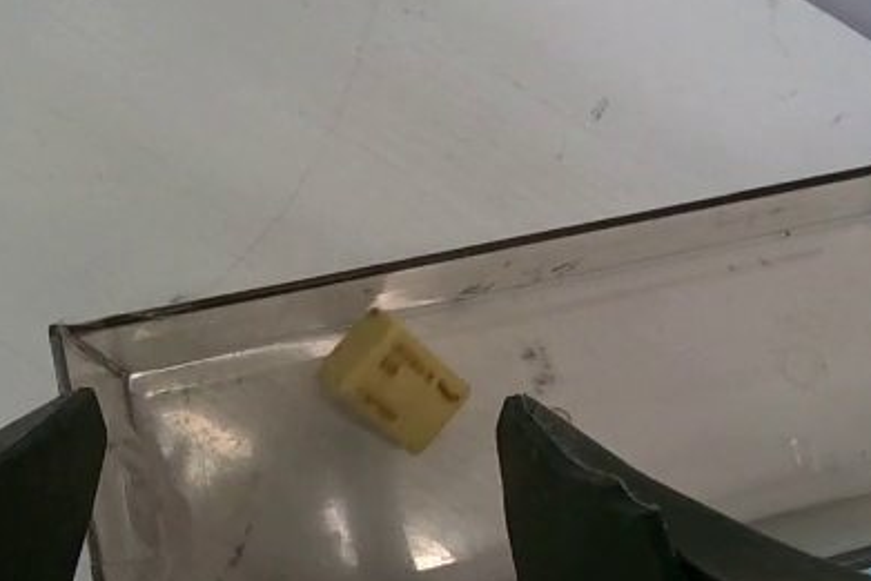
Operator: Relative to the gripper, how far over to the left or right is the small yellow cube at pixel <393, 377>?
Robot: Something like 2.1 cm to the right.
